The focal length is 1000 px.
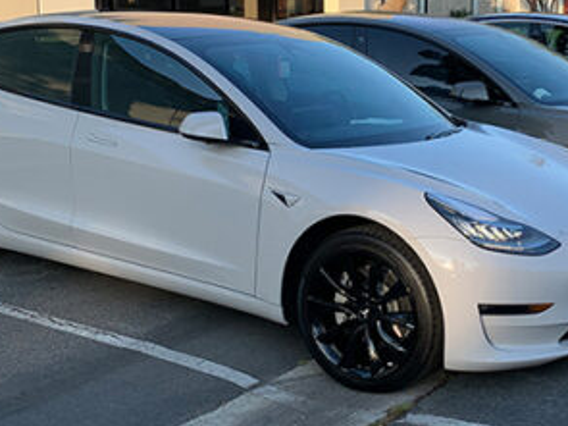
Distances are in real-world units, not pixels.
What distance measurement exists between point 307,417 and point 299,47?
2259mm

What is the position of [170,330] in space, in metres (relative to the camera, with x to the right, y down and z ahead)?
(-0.56, 0.58, 4.99)

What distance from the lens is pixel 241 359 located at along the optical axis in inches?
182

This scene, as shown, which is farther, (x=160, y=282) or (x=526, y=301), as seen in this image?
(x=160, y=282)

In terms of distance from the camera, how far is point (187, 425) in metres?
3.95

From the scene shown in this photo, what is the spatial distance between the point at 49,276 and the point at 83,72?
1.26 m

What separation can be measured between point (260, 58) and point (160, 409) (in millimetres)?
1953

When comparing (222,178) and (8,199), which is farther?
(8,199)

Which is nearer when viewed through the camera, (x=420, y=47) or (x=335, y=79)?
(x=335, y=79)

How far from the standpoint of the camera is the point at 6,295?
5.49m

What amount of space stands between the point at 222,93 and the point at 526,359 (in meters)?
1.88

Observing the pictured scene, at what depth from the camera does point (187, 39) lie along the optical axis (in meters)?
5.15

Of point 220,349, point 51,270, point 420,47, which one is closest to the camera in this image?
point 220,349

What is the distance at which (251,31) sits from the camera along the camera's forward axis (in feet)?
18.1

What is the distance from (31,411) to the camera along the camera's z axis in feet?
13.3

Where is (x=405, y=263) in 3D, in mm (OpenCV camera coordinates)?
(495, 203, 4060)

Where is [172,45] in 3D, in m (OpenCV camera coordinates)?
(-0.57, -0.85, 5.06)

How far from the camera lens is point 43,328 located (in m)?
5.00

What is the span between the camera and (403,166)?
433 centimetres

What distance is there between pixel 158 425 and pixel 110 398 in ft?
1.11

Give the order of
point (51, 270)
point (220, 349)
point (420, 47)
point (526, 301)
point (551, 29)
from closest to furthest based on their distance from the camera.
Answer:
point (526, 301) → point (220, 349) → point (51, 270) → point (420, 47) → point (551, 29)

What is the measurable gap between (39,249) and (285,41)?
176cm

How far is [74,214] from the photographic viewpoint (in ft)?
17.1
